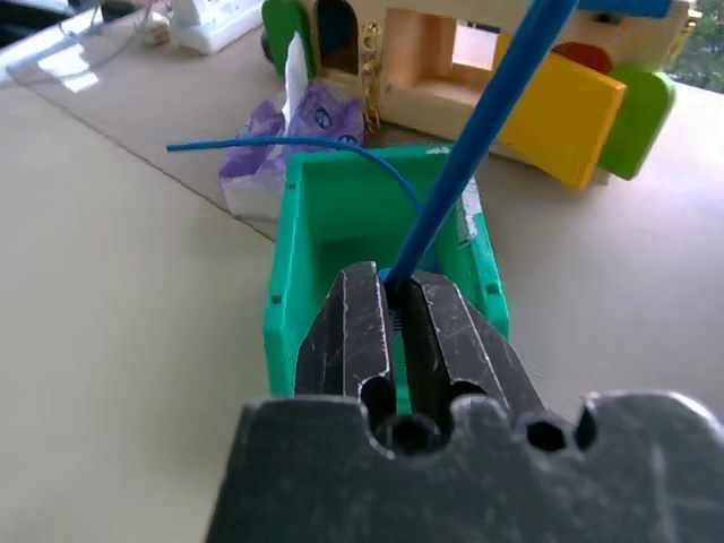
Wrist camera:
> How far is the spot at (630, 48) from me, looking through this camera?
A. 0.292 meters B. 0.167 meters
A
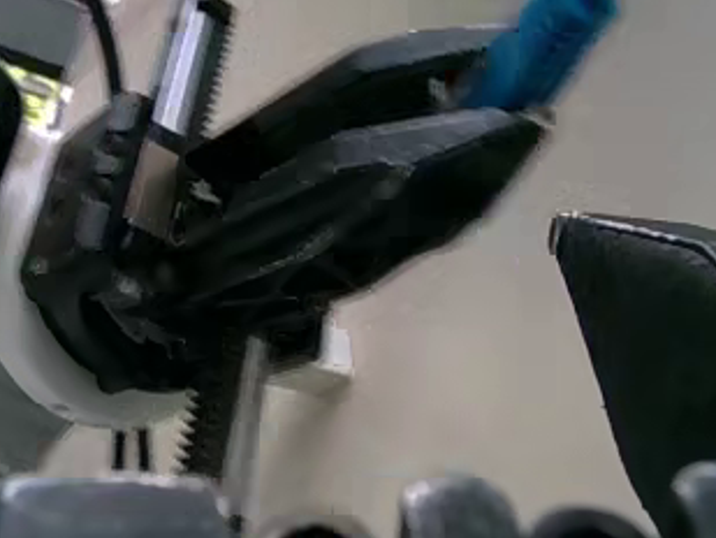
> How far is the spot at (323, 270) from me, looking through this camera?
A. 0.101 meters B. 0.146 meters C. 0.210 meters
B
